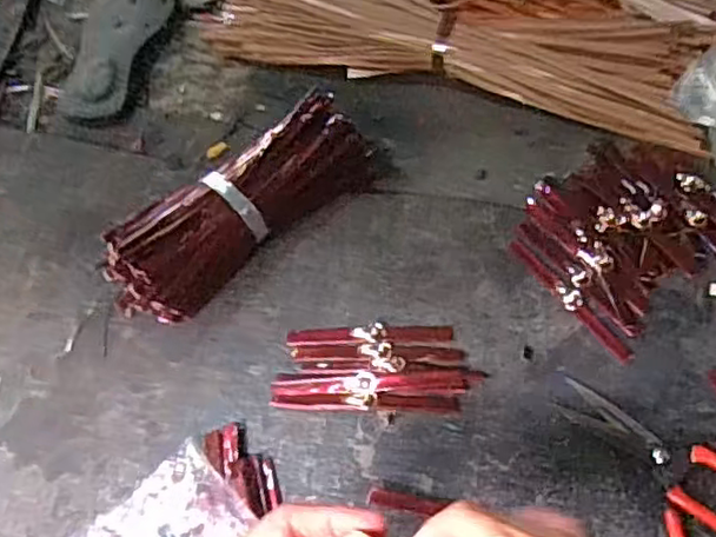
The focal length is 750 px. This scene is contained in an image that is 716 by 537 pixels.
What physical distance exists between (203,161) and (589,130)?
1.267 feet

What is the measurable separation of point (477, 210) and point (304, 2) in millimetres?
326

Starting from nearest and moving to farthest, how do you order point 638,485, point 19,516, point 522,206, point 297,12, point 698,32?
point 638,485, point 19,516, point 522,206, point 698,32, point 297,12

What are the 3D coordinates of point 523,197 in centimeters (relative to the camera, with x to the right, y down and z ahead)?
(15.0, -6.4, 67.0)

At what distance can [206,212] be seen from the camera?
26.02 inches

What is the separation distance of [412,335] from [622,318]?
17.4 cm

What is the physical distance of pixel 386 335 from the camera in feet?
2.027

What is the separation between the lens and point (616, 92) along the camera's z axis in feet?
2.426

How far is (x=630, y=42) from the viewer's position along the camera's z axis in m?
0.756

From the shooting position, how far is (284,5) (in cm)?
83.6

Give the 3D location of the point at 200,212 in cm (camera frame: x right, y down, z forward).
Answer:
(-13.3, -4.7, 66.0)

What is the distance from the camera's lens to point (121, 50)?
2.860 ft

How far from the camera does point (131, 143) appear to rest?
0.791 meters

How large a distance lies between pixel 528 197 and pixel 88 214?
1.336 feet

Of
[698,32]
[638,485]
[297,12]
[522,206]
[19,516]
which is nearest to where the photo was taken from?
[638,485]

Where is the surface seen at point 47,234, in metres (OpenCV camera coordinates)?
(-0.282, -0.029, 0.720)

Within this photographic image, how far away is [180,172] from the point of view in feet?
2.509

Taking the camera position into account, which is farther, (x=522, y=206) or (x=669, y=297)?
(x=522, y=206)

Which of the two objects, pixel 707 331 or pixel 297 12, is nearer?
pixel 707 331

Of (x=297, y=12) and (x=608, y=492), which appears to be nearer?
(x=608, y=492)

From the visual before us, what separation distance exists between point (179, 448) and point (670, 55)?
0.591 m

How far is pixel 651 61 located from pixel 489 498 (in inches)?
18.46

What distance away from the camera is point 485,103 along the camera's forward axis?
784 mm
